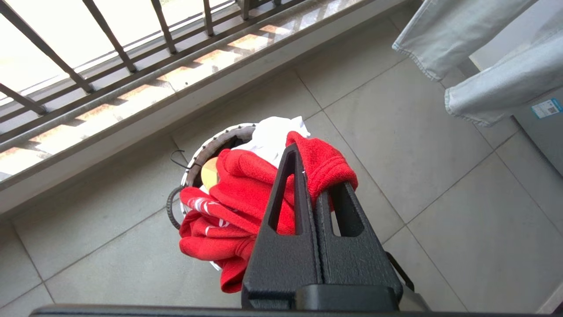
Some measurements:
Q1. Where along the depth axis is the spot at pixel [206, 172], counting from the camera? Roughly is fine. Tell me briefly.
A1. Around 716 millimeters.

